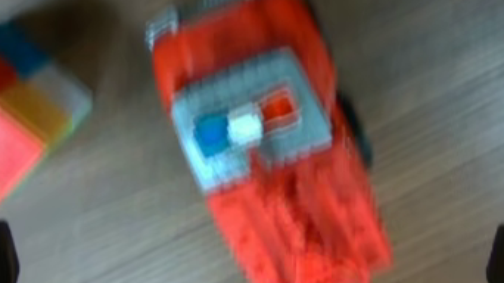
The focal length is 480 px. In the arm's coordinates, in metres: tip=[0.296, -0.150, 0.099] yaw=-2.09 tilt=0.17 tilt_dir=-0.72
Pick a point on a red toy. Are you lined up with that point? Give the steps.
Red toy: pixel (246, 72)
Where the gripper would land: (251, 136)
Offset right in the picture ≈ -0.001 m
Offset up in the picture ≈ 0.019 m
Picture right, in the arm's axes = (cos(yaw), sin(yaw)) = (cos(-2.09), sin(-2.09)) = (-0.496, -0.868)
Picture up, in the arm's axes = (-sin(yaw), cos(yaw)) = (0.868, -0.496)
Move = offset right × picture right + offset up × picture up = -0.001 × (-0.496, -0.868) + 0.019 × (0.868, -0.496) = (0.017, -0.009) m
New position = tip + move = (0.296, -0.150) + (0.017, -0.009) = (0.313, -0.159) m
Length of the move = √(0.017² + (-0.009)²) = 0.019 m
Lined up (within 0.02 m)? 0.019 < 0.02, so yes
